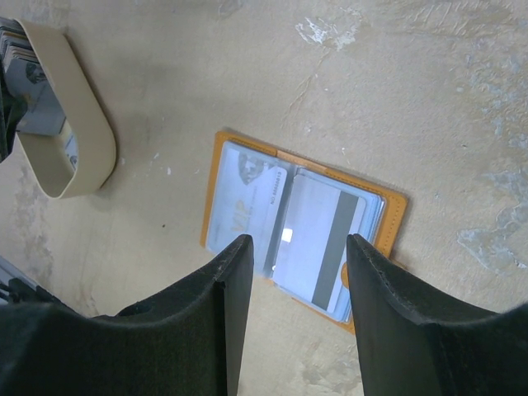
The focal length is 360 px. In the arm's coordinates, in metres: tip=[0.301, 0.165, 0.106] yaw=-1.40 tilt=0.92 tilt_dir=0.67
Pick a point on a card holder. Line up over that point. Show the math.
Card holder: at (285, 200)
Spot straight below the gripper: (373, 214)
Gap right in the image ≈ -0.065 m
Gap up in the image ≈ 0.005 m
Image right, in the arm's axes = (cos(yaw), sin(yaw)) = (cos(-1.40), sin(-1.40)) = (0.170, -0.985)
Image up, in the arm's axes = (-sin(yaw), cos(yaw)) = (0.985, 0.170)
Move = gap right × image right + gap up × image up = -0.065 × (0.170, -0.985) + 0.005 × (0.985, 0.170) = (-0.006, 0.065) m
Target = tip + move = (0.301, 0.165) + (-0.006, 0.065) = (0.295, 0.230) m
Distance to move = √((-0.006)² + 0.065²) = 0.065 m
Lined up already (within 0.02 m)? 0.065 ≥ 0.02, so no
